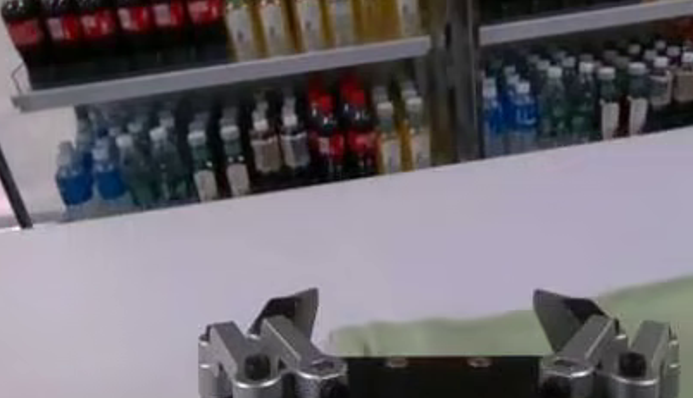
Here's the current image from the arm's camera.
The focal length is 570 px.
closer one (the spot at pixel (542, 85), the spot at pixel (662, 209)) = spot at pixel (662, 209)
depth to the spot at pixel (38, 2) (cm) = 118.3
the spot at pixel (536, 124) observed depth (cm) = 137.8
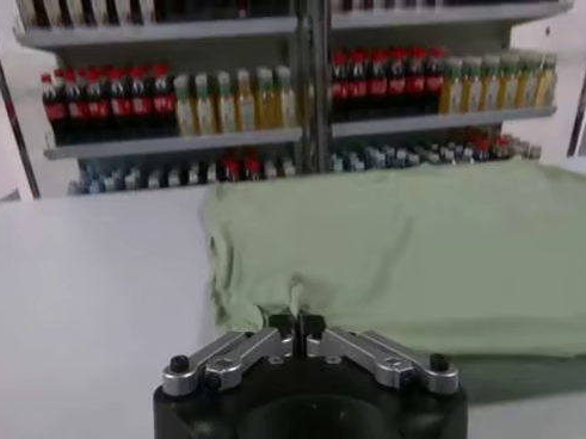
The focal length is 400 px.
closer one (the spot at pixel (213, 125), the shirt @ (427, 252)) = shirt @ (427, 252)
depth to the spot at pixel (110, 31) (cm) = 121.4
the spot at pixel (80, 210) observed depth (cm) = 54.6
